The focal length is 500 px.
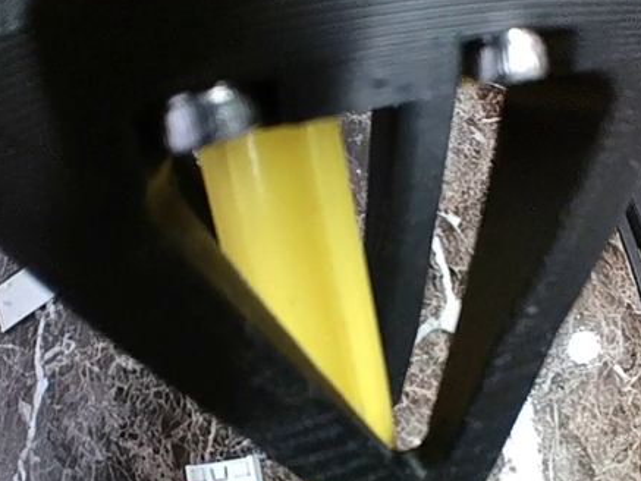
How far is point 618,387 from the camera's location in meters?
0.216

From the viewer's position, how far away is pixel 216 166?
5.4 cm

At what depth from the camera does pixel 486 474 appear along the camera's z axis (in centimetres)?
6.1

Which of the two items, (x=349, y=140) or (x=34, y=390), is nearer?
(x=34, y=390)

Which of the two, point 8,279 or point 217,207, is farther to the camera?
point 8,279

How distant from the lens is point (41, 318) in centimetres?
24.9

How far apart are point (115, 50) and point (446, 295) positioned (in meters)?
0.236

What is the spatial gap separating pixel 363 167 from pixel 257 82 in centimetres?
25.9

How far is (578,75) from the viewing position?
3.8 centimetres

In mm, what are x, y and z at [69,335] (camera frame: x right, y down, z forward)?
(-135, 49, 244)

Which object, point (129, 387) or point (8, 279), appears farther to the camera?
point (8, 279)

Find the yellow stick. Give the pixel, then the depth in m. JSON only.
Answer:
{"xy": [295, 277], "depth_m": 0.055}

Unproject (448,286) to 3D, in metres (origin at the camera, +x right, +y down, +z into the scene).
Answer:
(0.065, 0.023, 0.249)

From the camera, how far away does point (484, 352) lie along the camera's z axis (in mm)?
52

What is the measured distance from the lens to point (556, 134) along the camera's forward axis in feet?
0.140

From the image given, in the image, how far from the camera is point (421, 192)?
8.2 centimetres

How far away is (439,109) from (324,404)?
53 mm
